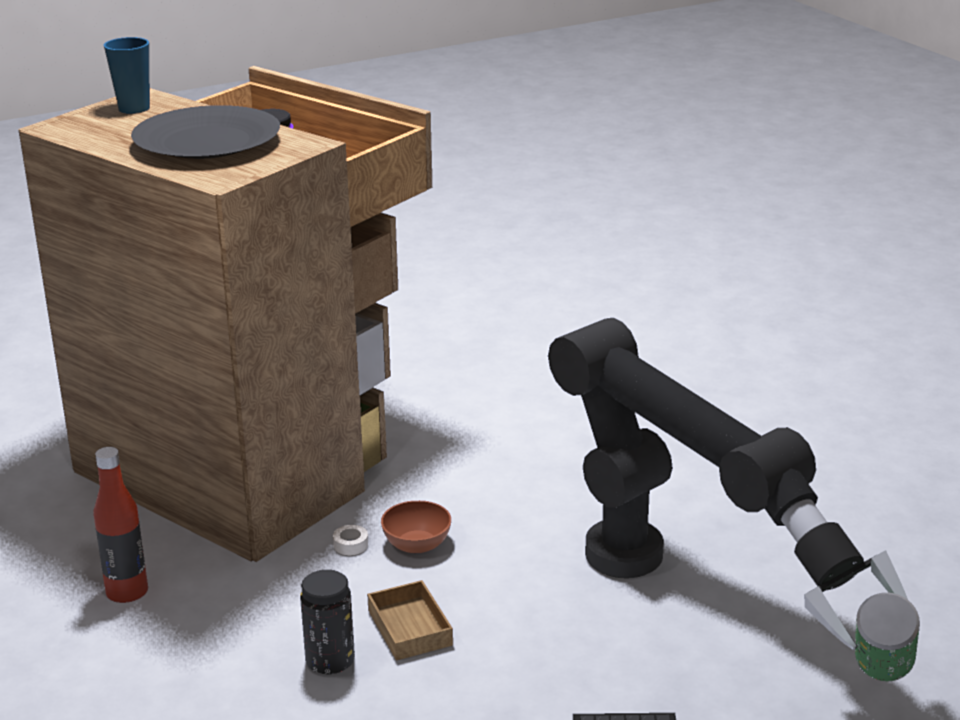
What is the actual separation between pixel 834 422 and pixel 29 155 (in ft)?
4.472

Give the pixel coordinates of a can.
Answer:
(886, 636)

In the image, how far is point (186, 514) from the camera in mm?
2328

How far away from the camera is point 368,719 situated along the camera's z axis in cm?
196.4

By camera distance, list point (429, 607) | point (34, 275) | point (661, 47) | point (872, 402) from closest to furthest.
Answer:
point (429, 607)
point (872, 402)
point (34, 275)
point (661, 47)

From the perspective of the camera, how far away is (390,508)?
2310mm

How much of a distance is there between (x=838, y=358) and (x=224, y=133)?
1227 millimetres

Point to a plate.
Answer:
[205, 131]

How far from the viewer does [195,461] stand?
225.8 centimetres

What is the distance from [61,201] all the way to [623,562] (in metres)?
0.958

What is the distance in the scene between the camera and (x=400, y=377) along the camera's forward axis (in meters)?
2.756

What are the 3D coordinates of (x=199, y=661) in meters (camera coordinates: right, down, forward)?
(-0.376, 0.404, 2.068)

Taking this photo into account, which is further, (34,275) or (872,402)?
(34,275)

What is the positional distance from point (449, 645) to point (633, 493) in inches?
13.06

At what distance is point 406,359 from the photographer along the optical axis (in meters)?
2.815

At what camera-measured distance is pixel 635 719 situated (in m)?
1.934

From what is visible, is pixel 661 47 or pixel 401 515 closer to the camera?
pixel 401 515

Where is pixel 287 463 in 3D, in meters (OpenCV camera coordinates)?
(-0.282, 0.151, 2.257)

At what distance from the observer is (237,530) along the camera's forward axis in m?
2.258
